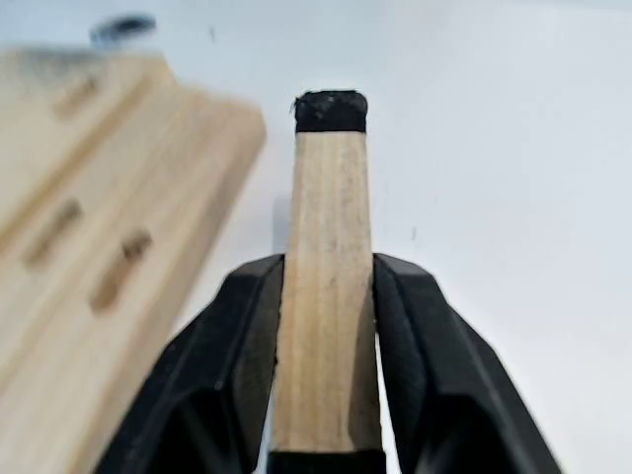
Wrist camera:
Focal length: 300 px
The distance from the camera to the surface at <300, 307> is nine centimetres.
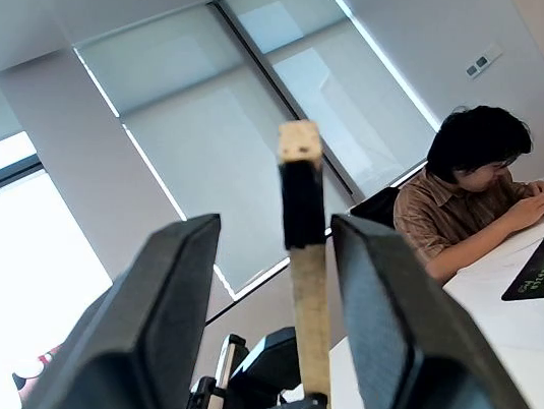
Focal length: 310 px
The distance from the camera to the surface at <426, 300> is six centimetres.
